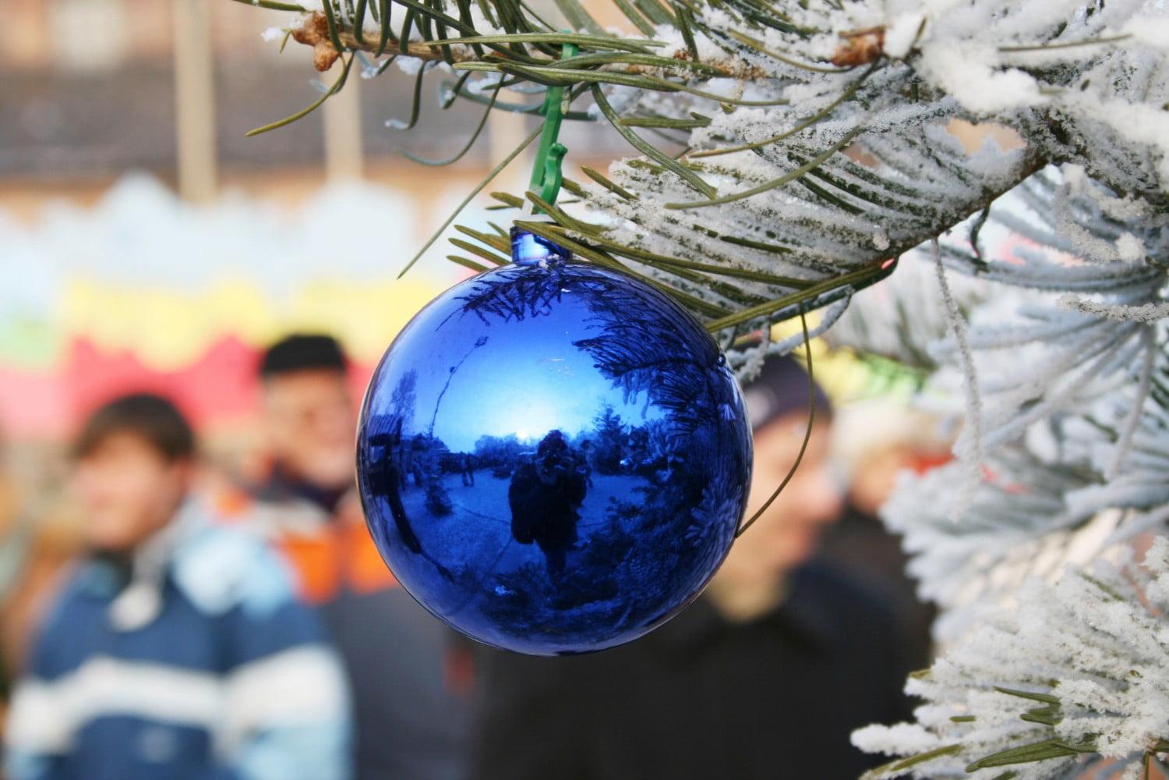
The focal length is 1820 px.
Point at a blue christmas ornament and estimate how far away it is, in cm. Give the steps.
Pixel: (554, 454)
Opposite edges: (523, 233), (579, 650)
Size in pixels = sqrt((579 - 523)^2 + (650 - 233)^2) = 421 px
Real size ≈ 8.4 cm
Depth = focal length * real size / size in pixels = 1820 * 8.4 / 421 = 36.3 cm
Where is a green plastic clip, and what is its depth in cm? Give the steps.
Pixel: (549, 140)
Opposite edges: (544, 199), (565, 44)
Size in pixels = sqrt((565 - 544)^2 + (199 - 44)^2) = 156 px
Real size ≈ 3.2 cm
Depth = focal length * real size / size in pixels = 1820 * 3.2 / 156 = 37.3 cm
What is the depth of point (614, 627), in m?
0.369
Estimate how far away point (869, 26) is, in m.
0.336
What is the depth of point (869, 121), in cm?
35.5
